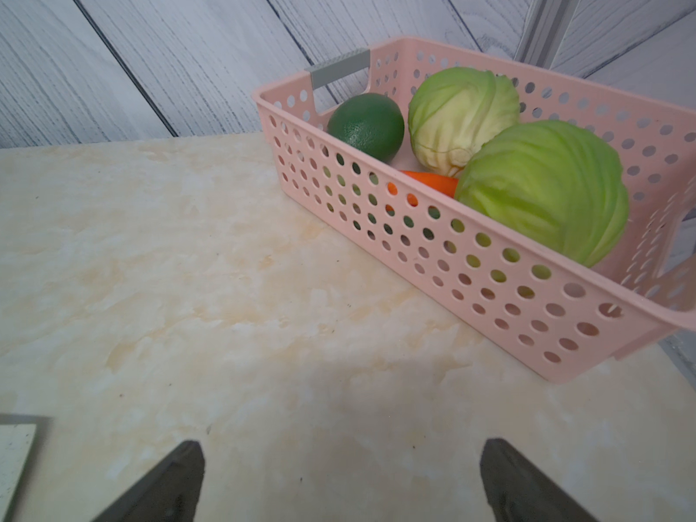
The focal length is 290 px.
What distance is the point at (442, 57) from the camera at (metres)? 0.293
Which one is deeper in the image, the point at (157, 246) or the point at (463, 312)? point at (157, 246)
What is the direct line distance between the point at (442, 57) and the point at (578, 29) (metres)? 0.169
